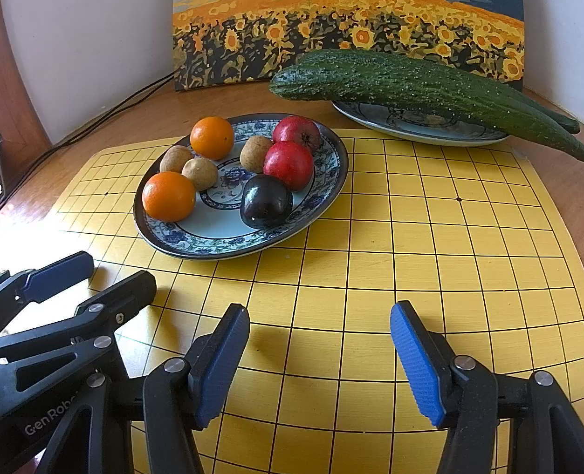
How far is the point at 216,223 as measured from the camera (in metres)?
0.17

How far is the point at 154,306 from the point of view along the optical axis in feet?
0.46

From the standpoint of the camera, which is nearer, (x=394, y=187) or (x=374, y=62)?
(x=394, y=187)

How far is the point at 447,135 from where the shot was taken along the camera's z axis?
194 mm

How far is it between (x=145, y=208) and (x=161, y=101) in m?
0.30

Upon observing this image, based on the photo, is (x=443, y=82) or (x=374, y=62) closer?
(x=443, y=82)

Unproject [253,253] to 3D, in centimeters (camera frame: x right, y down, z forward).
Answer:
(-2.1, 0.9, 15.5)

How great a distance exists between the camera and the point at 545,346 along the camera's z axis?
0.300ft

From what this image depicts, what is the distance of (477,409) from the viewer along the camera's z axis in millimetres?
48

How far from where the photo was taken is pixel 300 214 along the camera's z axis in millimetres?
158

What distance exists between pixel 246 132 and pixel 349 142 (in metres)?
0.09

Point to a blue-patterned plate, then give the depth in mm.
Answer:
[209,243], 156 mm

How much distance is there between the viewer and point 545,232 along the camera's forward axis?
0.13m

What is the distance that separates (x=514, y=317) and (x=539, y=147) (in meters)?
0.20

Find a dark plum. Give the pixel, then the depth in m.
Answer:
(267, 201), 0.143 m

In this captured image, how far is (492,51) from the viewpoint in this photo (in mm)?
231

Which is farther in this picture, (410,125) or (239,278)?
(410,125)

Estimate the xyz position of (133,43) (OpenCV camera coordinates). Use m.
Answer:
(-0.287, -0.332, 0.358)

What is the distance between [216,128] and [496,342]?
0.706 ft
